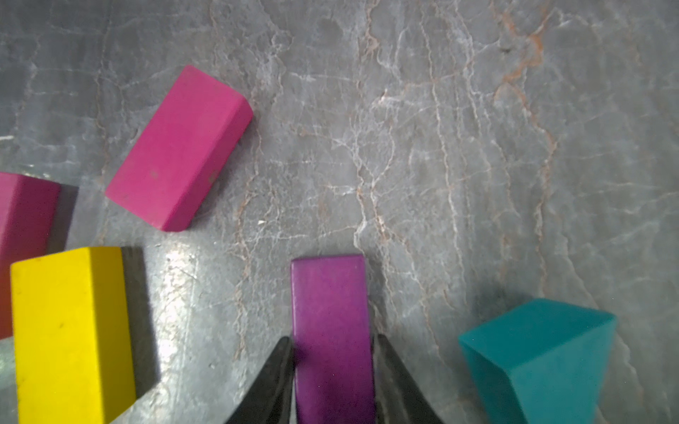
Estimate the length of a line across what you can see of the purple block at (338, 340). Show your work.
True span ≈ 2.8 cm
Endpoints: (295, 343), (370, 339)
Span in pixels = √((370 − 295)² + (343 − 339)²) = 75 px
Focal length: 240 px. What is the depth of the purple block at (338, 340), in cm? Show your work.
Distance = focal length × true span / span in pixels = 240 × 2.8 / 75 = 9.0 cm
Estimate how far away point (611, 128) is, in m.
0.115
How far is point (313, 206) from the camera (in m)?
0.108
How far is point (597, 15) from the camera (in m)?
0.123
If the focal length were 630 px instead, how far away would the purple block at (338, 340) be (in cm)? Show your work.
Distance = focal length × true span / span in pixels = 630 × 2.8 / 75 = 23.5 cm
